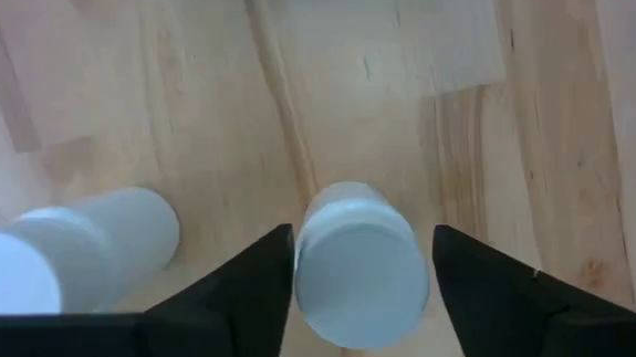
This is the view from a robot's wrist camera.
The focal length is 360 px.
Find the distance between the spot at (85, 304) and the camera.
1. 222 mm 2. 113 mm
2
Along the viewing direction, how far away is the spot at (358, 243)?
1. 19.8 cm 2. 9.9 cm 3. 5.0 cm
2
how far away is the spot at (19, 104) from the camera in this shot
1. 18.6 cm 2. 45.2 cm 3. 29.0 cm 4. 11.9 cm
1
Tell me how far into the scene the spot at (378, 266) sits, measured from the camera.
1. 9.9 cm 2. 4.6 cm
1
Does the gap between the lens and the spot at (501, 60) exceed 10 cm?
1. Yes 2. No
1
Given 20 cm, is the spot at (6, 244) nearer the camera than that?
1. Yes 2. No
1
